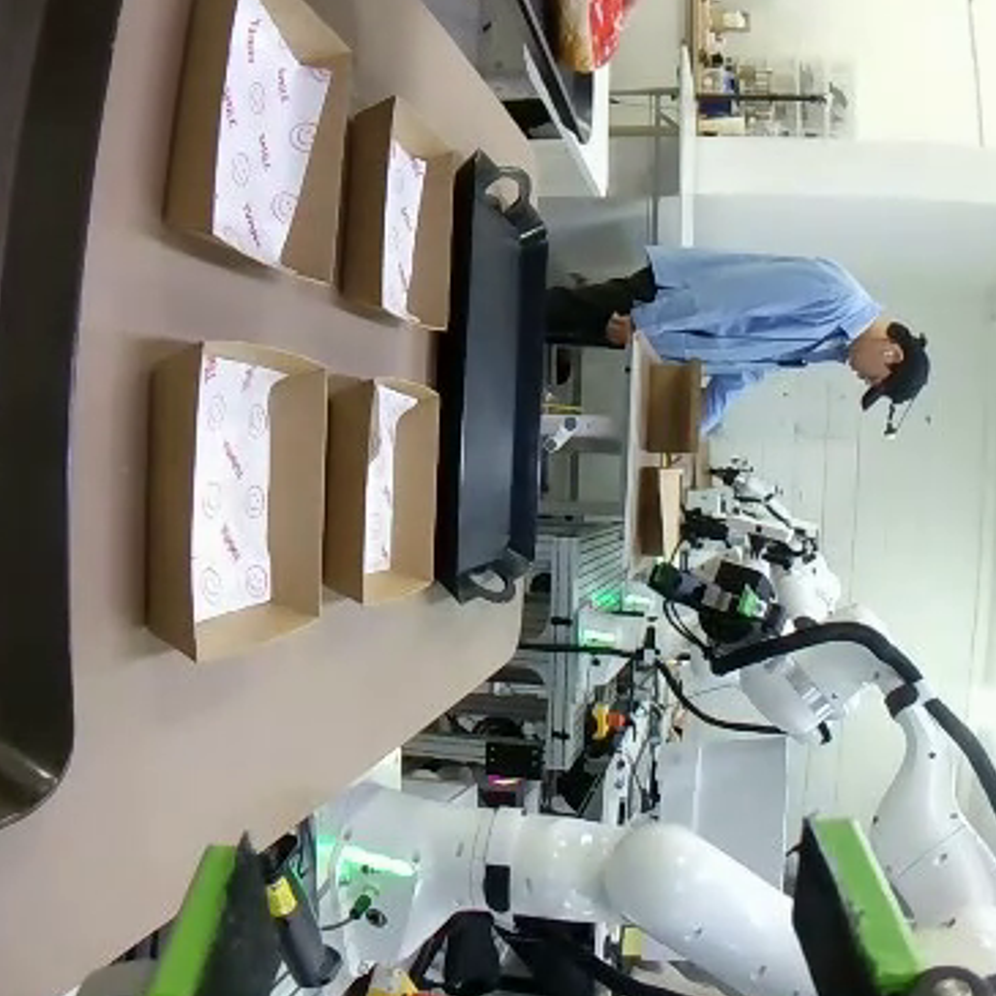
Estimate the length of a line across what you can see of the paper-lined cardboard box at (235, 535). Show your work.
Actual size: about 15.6 cm
Endpoints: (234, 651), (239, 345)
Apparent size = sqrt((239 - 234)^2 + (651 - 345)^2) = 306 px
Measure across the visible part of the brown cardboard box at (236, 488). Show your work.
Actual size: about 15.6 cm
Endpoints: (234, 651), (239, 345)
Apparent size = sqrt((239 - 234)^2 + (651 - 345)^2) = 306 px
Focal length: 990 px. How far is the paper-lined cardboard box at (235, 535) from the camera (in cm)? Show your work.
Distance = focal length * actual size / apparent size = 990 * 15.6 / 306 = 50.5 cm
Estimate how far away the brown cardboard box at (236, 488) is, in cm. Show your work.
Distance = focal length * actual size / apparent size = 990 * 15.6 / 306 = 50.5 cm
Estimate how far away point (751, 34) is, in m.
4.518
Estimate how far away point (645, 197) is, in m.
4.216
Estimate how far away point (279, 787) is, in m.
0.573
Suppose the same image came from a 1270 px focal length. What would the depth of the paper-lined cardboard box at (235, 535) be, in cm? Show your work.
Distance = focal length * actual size / apparent size = 1270 * 15.6 / 306 = 64.7 cm
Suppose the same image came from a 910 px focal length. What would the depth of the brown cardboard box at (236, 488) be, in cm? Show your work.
Distance = focal length * actual size / apparent size = 910 * 15.6 / 306 = 46.4 cm
